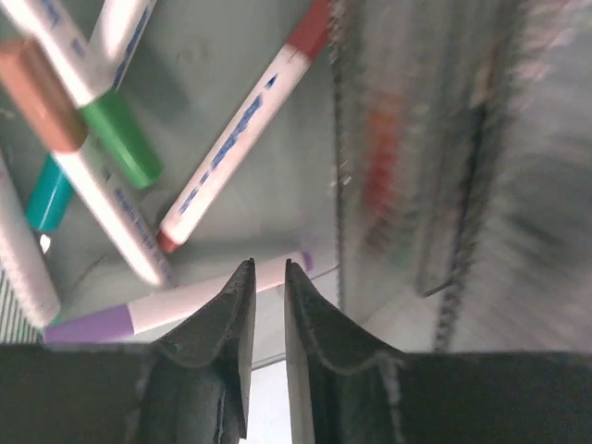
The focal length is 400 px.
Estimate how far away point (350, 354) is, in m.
0.07
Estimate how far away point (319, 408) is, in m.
0.05
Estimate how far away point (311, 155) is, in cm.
18.8
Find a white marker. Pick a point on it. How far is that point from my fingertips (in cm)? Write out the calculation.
Where the fingertips would meet: at (269, 267), depth ≈ 14.9 cm
White marker: at (306, 41), depth ≈ 14.5 cm
Forward = object depth - fingertip depth = 14.5 - 14.9 = -0.4 cm
Right of the fingertips ≈ 1.4 cm
Down from the fingertips ≈ -8.3 cm
Straight-line distance = √(forward² + right² + down²) = √((-0.4)² + 1.4² + (-8.3)²) = 8.4 cm
